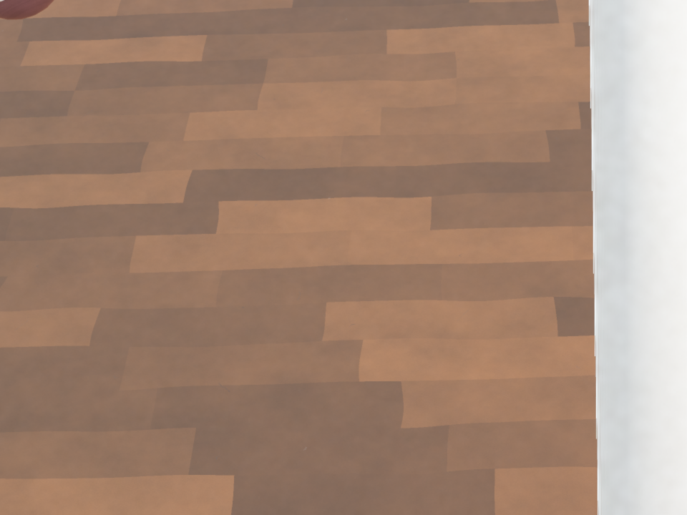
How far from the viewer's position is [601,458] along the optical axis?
3.183 feet

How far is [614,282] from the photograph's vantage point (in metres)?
0.904

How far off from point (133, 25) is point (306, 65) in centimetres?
20.7

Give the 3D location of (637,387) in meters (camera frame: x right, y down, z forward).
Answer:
(0.132, 0.058, 0.922)

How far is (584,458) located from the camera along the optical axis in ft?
4.700

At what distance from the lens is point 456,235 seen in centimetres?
169.0

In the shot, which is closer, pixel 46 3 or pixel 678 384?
pixel 678 384

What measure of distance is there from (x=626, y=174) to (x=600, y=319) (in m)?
0.086

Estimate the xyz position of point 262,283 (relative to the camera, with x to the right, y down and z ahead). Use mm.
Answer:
(-65, 21, 1646)

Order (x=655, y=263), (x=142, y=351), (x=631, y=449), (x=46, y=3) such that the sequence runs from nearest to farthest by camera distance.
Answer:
(x=655, y=263) < (x=631, y=449) < (x=46, y=3) < (x=142, y=351)

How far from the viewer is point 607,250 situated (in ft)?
2.958

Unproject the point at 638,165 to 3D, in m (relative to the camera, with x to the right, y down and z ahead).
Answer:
(0.124, -0.039, 0.863)

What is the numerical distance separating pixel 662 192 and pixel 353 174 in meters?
0.931

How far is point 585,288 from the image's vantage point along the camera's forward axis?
5.292 feet

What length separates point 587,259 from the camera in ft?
5.409

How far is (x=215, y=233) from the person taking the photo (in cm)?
171.5

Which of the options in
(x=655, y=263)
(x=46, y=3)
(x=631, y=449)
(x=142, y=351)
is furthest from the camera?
(x=142, y=351)

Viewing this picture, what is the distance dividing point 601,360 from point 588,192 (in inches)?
31.92

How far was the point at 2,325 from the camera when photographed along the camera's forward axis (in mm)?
1617

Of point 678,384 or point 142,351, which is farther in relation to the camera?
point 142,351

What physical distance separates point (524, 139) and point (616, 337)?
35.97 inches

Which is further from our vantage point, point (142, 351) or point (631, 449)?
point (142, 351)

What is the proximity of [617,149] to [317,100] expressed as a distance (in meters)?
1.052
